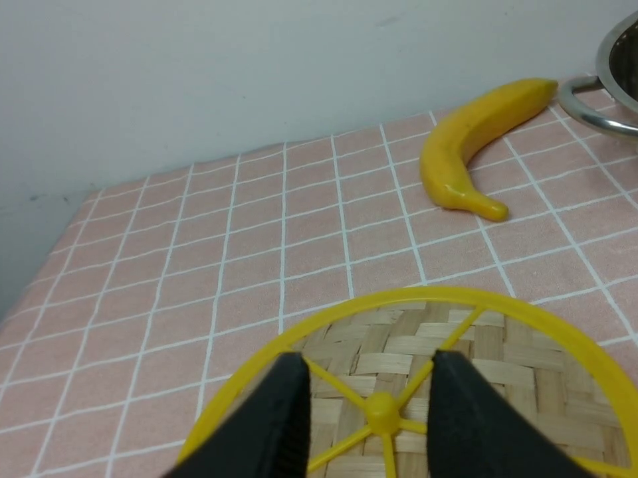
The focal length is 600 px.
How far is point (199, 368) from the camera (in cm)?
33.9
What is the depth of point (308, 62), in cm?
49.9
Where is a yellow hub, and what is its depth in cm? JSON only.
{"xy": [381, 405], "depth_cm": 25.6}
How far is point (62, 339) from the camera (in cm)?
38.7
